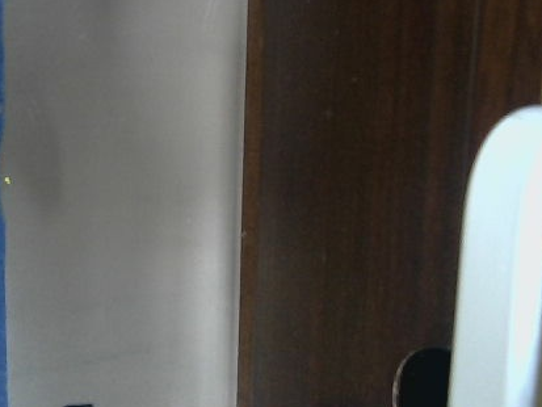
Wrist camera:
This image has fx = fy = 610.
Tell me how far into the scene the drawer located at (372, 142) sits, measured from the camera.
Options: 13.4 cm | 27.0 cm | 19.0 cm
19.0 cm
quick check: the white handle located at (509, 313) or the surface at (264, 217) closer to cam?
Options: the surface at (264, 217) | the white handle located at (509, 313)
the white handle located at (509, 313)
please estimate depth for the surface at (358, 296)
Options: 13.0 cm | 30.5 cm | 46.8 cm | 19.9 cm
19.9 cm
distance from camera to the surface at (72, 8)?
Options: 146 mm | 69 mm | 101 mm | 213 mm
213 mm
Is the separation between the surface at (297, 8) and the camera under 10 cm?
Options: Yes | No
No
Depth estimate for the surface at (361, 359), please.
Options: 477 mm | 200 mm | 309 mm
200 mm
